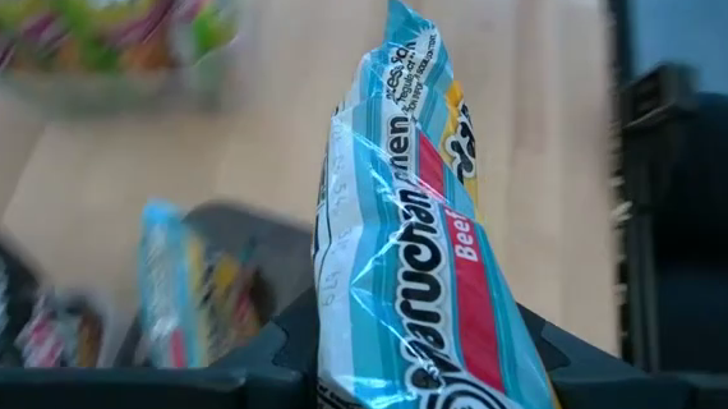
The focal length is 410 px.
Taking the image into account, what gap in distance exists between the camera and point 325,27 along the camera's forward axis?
379mm

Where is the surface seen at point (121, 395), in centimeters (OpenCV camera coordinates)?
(-2.1, 1.6, 3.4)

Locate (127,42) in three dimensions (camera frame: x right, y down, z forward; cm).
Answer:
(-15.4, -10.5, 26.4)

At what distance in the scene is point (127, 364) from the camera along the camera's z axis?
0.266 meters

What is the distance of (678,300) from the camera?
343mm

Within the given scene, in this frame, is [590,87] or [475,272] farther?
[590,87]

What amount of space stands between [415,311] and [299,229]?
25.3cm

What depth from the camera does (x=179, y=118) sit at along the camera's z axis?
0.330 m

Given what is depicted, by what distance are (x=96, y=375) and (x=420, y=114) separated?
3.29 inches

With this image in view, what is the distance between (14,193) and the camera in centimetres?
29.3

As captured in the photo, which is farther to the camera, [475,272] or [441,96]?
[441,96]

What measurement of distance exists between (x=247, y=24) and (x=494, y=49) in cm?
23.1

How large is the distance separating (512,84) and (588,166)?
0.100 metres

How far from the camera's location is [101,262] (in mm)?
286

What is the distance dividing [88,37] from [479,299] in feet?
0.966

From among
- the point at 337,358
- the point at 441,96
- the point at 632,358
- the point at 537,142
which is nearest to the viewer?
the point at 337,358

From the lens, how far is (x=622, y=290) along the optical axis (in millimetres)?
339

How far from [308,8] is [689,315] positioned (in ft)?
1.387

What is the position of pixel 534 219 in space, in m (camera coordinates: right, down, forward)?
(0.142, 0.012, 0.347)

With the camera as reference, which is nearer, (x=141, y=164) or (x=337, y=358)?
(x=337, y=358)

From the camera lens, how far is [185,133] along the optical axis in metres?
0.327

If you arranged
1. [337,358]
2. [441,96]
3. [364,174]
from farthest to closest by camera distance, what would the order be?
[441,96] > [364,174] > [337,358]

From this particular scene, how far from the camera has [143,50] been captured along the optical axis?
27.1cm
